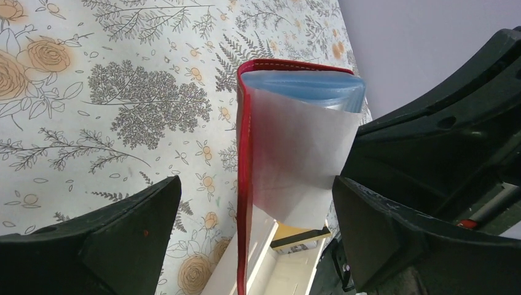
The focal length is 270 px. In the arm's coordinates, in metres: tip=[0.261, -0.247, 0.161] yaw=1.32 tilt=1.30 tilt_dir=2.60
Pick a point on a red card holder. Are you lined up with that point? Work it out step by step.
Red card holder: pixel (257, 64)
Going straight down, the gripper lands at: (257, 183)
Offset right in the picture ≈ -0.015 m
Offset up in the picture ≈ 0.064 m
Picture right, in the arm's axes = (cos(yaw), sin(yaw)) = (cos(1.32), sin(1.32)) = (0.248, 0.969)
Picture up, in the arm's axes = (-sin(yaw), cos(yaw)) = (-0.969, 0.248)
Move = offset right * picture right + offset up * picture up = -0.015 * (0.248, 0.969) + 0.064 * (-0.969, 0.248) = (-0.066, 0.001) m
Goal = tip + move = (0.261, -0.247) + (-0.066, 0.001) = (0.195, -0.246) m
Length of the move = sqrt((-0.066)^2 + 0.001^2) = 0.066 m
Lined up (within 0.02 m)? 0.066 >= 0.02, so no
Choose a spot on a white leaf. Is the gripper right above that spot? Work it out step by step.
White leaf: pixel (75, 88)
Going straight down, the gripper lands at: (257, 183)
Offset right in the picture ≈ -0.074 m
Offset up in the picture ≈ 0.090 m
Picture right, in the arm's axes = (cos(yaw), sin(yaw)) = (cos(1.32), sin(1.32)) = (0.248, 0.969)
Picture up, in the arm's axes = (-sin(yaw), cos(yaw)) = (-0.969, 0.248)
Move = offset right * picture right + offset up * picture up = -0.074 * (0.248, 0.969) + 0.090 * (-0.969, 0.248) = (-0.106, -0.049) m
Goal = tip + move = (0.261, -0.247) + (-0.106, -0.049) = (0.155, -0.296) m
Length of the move = sqrt((-0.106)^2 + (-0.049)^2) = 0.117 m
Lined up (within 0.02 m)? 0.117 >= 0.02, so no
